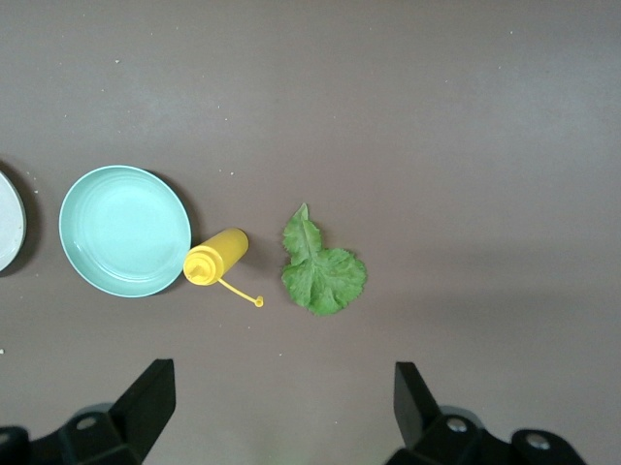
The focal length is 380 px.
By my estimate, point (498, 228) is 546 millimetres from the camera.
By my estimate, the mustard bottle at pixel (216, 259) is 427 millimetres from the camera.
By my estimate, the lettuce leaf at pixel (320, 270) is 560 millimetres from the camera.
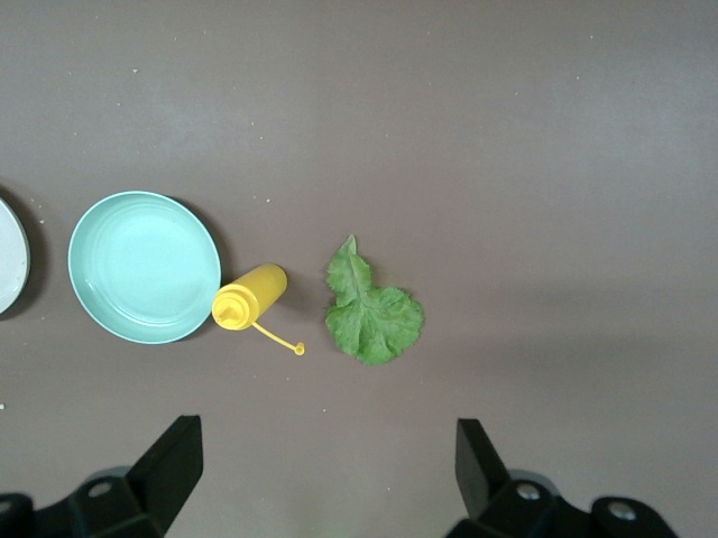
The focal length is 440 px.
By my estimate, the yellow squeeze bottle at pixel (250, 299) is 427 millimetres from the camera.
By my estimate, point (165, 278) is 569 millimetres from the camera.
By my estimate, point (65, 130) is 544 millimetres from the camera.
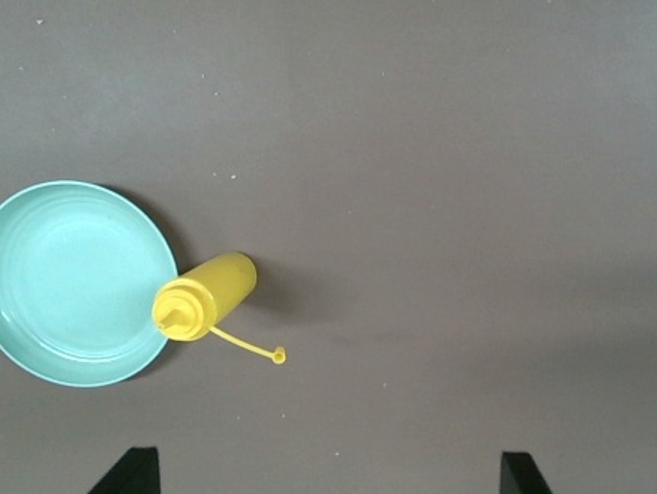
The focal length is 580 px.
By my estimate, point (536, 476) is 129 millimetres from the camera.
By my estimate, the mustard bottle at pixel (206, 295) is 426 millimetres from the camera.
By my estimate, point (171, 120) is 552 millimetres from the camera.
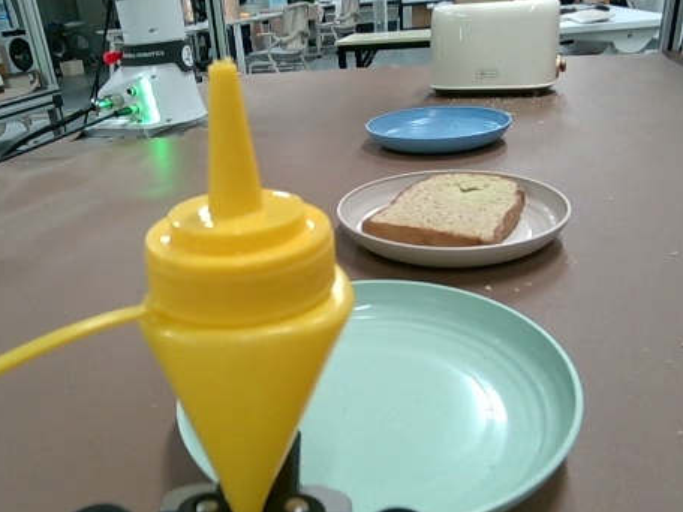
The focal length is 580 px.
By my estimate, the plate at pixel (544, 214) is 515 millimetres from the camera.
By my estimate, the yellow squeeze bottle at pixel (244, 313) is 101 millimetres from the camera.
By my estimate, point (640, 142) is 745 millimetres from the camera.
